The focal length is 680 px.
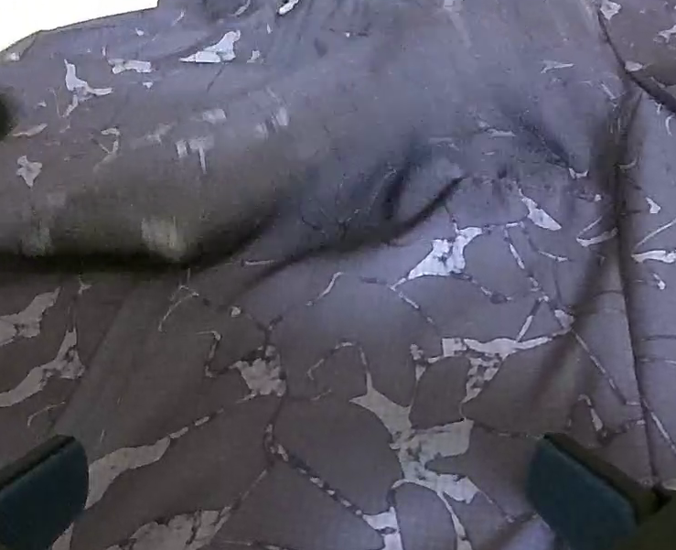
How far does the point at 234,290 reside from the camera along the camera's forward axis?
0.20 metres

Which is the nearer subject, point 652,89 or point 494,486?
point 494,486

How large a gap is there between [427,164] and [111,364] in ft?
0.42

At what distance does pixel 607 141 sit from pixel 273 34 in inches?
7.70

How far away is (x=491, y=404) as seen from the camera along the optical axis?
157mm

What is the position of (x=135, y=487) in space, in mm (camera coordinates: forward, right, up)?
(156, -49, -52)

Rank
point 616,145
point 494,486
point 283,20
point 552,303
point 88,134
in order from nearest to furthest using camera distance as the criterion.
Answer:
point 494,486 < point 552,303 < point 616,145 < point 88,134 < point 283,20

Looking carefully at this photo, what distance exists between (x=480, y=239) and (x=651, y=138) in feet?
0.24

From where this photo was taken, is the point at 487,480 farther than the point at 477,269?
No

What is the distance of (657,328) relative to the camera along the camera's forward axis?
0.530 feet

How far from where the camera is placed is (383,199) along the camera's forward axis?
234mm

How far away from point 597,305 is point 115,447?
133 millimetres

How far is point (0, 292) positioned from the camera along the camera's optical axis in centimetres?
22.1

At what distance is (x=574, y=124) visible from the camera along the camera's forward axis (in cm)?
24.0

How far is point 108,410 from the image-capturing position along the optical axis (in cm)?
17.7

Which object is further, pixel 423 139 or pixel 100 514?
pixel 423 139

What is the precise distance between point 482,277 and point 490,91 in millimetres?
103

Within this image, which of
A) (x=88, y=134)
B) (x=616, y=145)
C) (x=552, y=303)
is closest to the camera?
(x=552, y=303)

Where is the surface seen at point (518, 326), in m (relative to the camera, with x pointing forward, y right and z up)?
(0.175, 0.047, -0.013)

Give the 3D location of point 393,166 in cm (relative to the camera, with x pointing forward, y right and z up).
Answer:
(24.3, 2.0, 3.9)

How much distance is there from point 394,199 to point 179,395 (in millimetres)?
101

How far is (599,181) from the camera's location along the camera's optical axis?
0.22 m

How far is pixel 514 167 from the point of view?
0.24 metres
